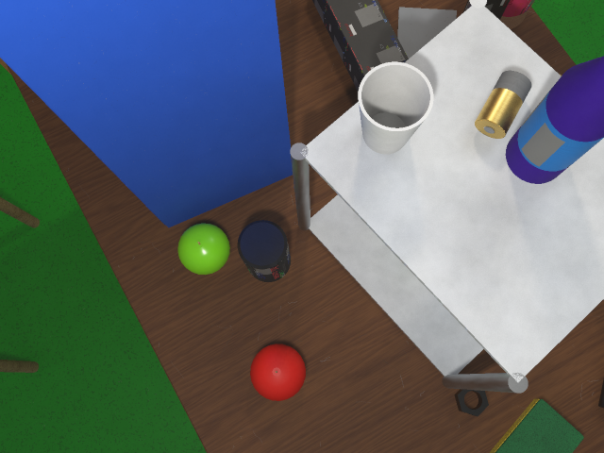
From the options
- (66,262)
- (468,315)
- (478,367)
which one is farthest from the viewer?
(66,262)

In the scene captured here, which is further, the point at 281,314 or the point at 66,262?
the point at 66,262

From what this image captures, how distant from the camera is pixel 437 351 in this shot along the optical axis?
893mm

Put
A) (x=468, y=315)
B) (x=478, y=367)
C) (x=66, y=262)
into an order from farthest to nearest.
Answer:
(x=66, y=262), (x=478, y=367), (x=468, y=315)

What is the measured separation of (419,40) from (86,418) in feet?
3.93

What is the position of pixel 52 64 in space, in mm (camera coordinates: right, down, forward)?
(-191, -124, 478)

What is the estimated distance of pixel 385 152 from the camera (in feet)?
2.08

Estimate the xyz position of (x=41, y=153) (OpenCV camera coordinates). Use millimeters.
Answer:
(-719, -202, 1730)

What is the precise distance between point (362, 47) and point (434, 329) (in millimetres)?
429

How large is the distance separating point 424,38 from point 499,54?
0.37 meters

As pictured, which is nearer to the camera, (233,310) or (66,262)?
(233,310)

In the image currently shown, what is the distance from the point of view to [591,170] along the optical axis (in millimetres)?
632

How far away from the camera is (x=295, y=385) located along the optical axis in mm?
836

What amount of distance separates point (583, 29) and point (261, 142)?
1384mm

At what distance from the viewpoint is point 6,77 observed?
1787 mm

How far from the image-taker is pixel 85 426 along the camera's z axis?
5.104 ft

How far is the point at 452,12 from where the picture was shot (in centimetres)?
102.5

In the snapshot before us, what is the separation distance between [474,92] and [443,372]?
41.7 cm

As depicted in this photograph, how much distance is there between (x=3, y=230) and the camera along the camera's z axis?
1680 millimetres

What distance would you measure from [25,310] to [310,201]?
102.7cm

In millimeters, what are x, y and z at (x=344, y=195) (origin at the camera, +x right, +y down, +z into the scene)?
(43, -31, 631)

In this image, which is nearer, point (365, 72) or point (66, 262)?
point (365, 72)

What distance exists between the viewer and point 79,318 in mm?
1619
